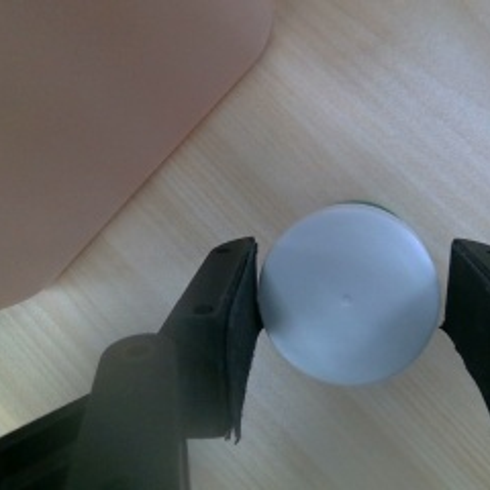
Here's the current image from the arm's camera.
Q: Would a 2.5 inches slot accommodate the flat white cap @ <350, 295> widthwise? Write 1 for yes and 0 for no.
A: 1
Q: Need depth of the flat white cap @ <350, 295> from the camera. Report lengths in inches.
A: about 3.2 inches
